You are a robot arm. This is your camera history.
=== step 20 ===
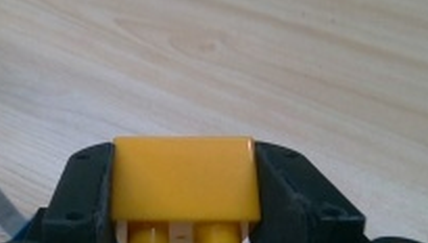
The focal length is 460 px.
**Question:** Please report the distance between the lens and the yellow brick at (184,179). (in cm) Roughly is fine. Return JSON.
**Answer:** {"estimate_cm": 10}

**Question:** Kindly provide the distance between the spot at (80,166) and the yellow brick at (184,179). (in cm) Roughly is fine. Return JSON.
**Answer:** {"estimate_cm": 2}

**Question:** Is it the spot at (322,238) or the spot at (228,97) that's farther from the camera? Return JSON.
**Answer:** {"estimate": "spot at (228,97)"}

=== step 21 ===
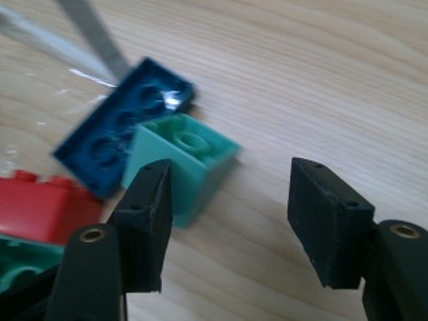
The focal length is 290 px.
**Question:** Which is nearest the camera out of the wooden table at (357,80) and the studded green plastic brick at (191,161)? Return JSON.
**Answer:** {"estimate": "studded green plastic brick"}

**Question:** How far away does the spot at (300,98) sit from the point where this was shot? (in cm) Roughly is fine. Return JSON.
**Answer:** {"estimate_cm": 14}

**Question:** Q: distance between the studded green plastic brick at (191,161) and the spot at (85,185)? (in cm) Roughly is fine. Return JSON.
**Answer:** {"estimate_cm": 6}

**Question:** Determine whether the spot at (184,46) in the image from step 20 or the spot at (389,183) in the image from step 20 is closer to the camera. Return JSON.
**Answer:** {"estimate": "spot at (389,183) in the image from step 20"}

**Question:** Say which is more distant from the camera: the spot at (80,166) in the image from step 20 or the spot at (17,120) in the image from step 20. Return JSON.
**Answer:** {"estimate": "spot at (17,120) in the image from step 20"}

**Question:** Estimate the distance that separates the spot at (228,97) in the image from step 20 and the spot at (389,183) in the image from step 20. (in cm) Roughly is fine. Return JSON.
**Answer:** {"estimate_cm": 9}

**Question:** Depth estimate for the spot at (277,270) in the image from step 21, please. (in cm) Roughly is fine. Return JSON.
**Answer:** {"estimate_cm": 11}

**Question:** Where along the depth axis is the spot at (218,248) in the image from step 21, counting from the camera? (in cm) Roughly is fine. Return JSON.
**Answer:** {"estimate_cm": 12}

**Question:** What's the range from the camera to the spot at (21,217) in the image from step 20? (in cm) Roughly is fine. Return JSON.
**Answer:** {"estimate_cm": 19}

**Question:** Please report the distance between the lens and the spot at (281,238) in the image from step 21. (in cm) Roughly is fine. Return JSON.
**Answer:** {"estimate_cm": 12}

